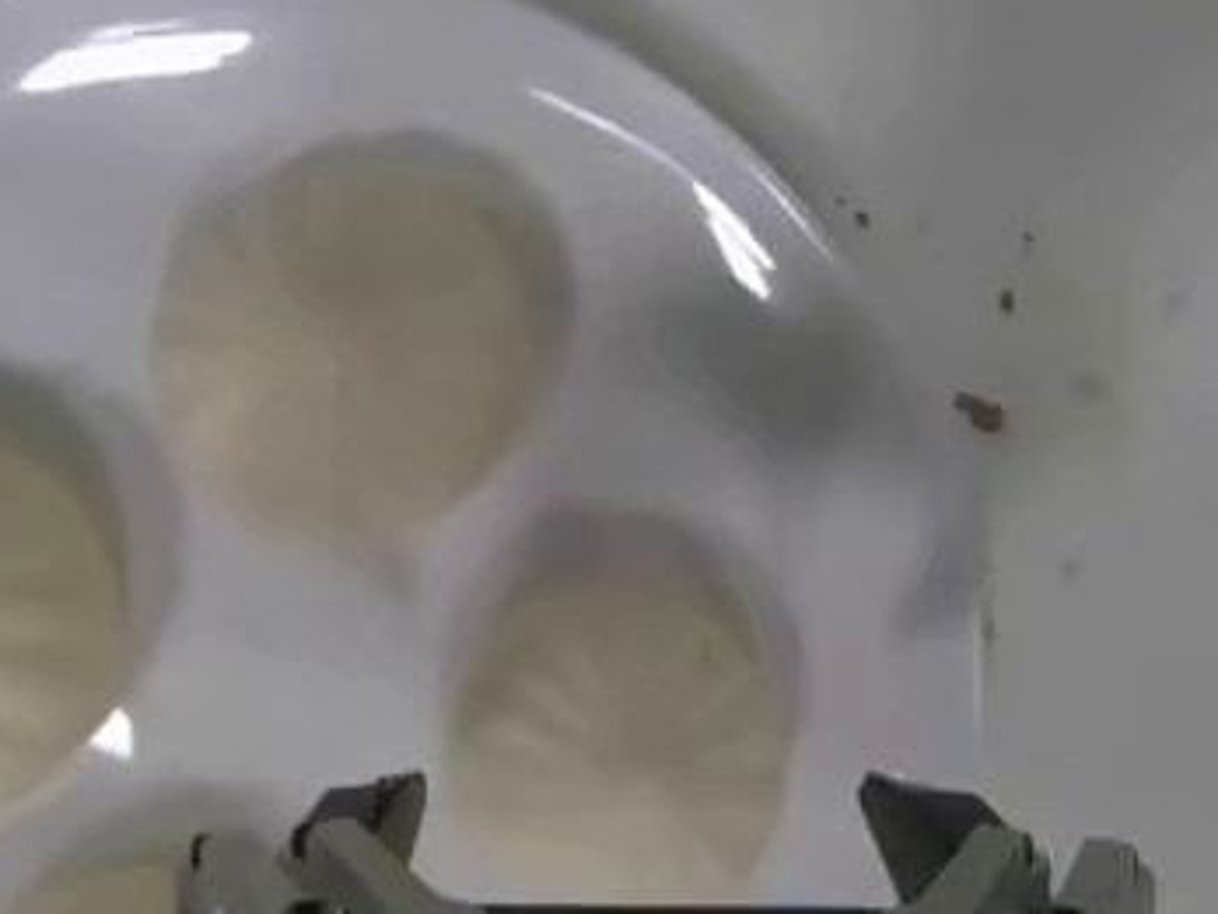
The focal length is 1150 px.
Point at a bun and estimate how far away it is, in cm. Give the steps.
Position in the image: (358, 327)
Edge pixels: (225, 491), (489, 160)
Size in the image = √((489 - 225)² + (491 - 160)²) = 423 px
Actual size ≈ 9.5 cm
Depth = focal length × actual size / size in the image = 1150 × 9.5 / 423 = 25.8 cm
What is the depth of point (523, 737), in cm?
27.3
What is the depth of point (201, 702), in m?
0.259
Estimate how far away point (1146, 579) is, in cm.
30.7
